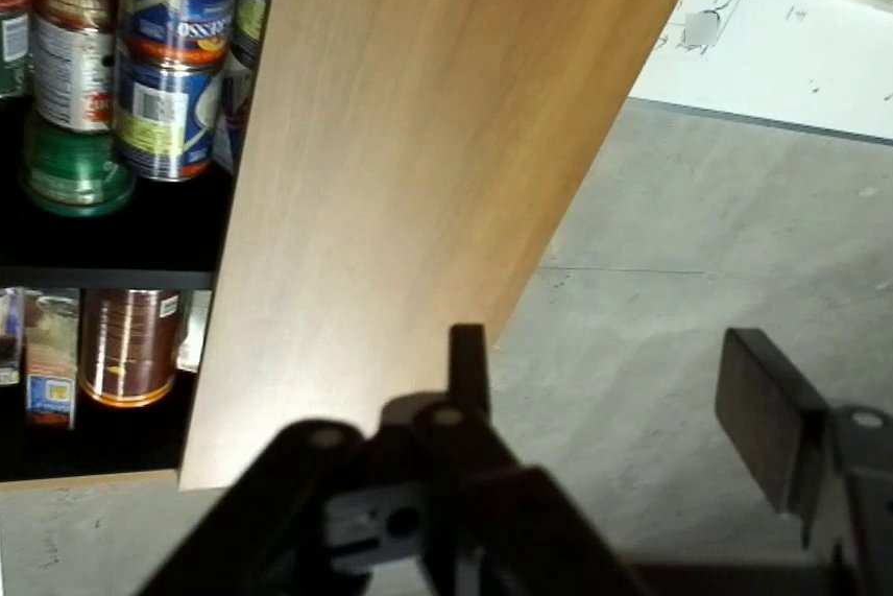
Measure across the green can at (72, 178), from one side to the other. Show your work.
Actual size ≈ 7.3 cm
Edge pixels: (62, 215), (86, 133)
Size in pixels = √((86 − 62)² + (215 − 133)²) = 85 px
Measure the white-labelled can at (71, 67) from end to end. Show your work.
Actual size ≈ 7.8 cm
Edge pixels: (69, 128), (73, 29)
Size in pixels = √((73 − 69)² + (128 − 29)²) = 99 px
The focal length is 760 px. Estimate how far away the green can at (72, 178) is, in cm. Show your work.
Distance = focal length × actual size / size in pixels = 760 × 7.3 / 85 = 65.3 cm
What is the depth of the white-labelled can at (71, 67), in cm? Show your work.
Distance = focal length × actual size / size in pixels = 760 × 7.8 / 99 = 59.9 cm
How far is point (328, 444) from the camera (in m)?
0.112
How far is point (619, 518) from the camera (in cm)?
203.4
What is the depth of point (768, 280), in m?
1.565
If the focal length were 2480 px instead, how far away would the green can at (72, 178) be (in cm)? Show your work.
Distance = focal length × actual size / size in pixels = 2480 × 7.3 / 85 = 213.0 cm
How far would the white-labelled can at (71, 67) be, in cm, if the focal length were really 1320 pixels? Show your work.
Distance = focal length × actual size / size in pixels = 1320 × 7.8 / 99 = 104.0 cm
